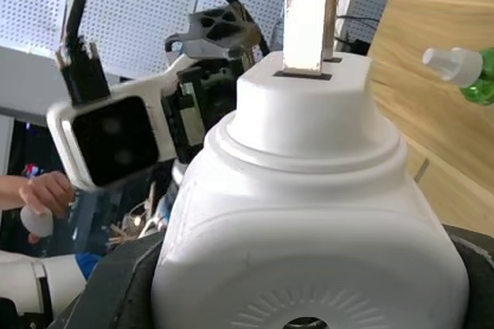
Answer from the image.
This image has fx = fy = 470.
Query: To tow the small green bottle near [489, 76] further from the centre of the photo, which side of it should the rope be tied to, right or left?
Result: Right
Query: When adding a border on one side to centre the white cap near [457, 64], which side is left without a border, right or left?
Result: Left
Query: Is the claim 'the white cap near [457, 64] is not on the left side of the photo' correct?
Result: Yes
